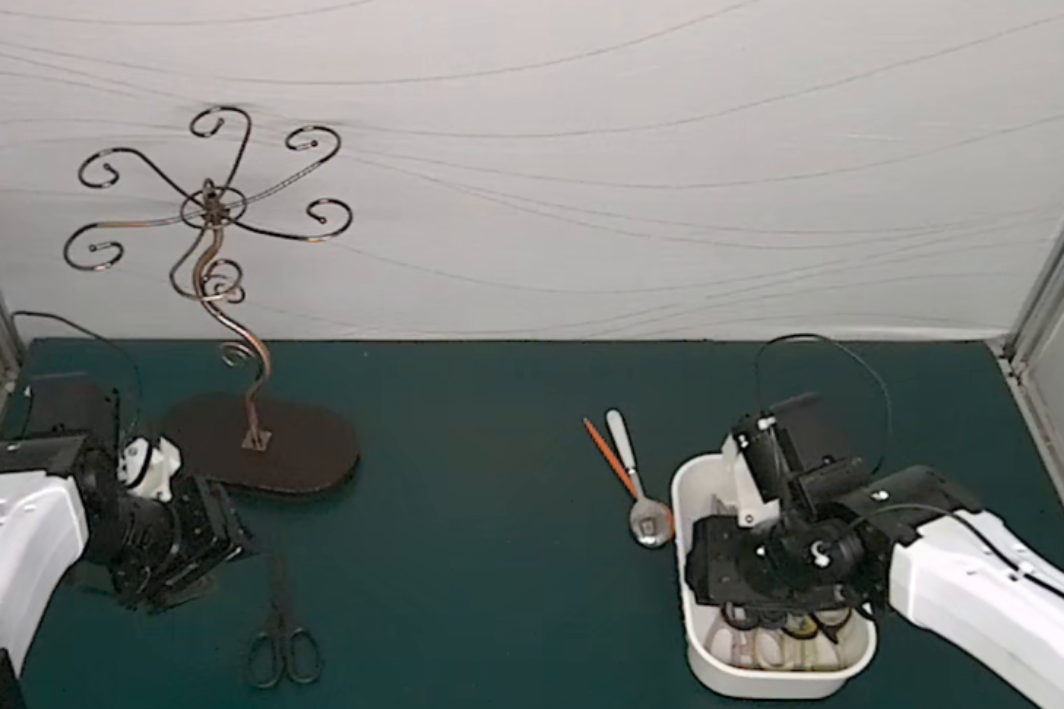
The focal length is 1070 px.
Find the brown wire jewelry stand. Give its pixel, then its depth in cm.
(291, 450), 114.4 cm
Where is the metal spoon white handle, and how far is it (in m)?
(652, 521), 1.081 m
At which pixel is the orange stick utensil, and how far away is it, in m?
(602, 445), 1.152 m
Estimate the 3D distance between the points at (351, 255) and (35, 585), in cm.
67.0
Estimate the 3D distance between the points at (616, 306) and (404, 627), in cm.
46.7
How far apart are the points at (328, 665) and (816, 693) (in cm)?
44.4
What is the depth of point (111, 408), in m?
0.785
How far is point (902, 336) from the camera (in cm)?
128.4
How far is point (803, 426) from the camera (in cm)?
69.5
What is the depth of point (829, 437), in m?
0.696
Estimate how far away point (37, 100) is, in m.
1.013
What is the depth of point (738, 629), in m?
0.988
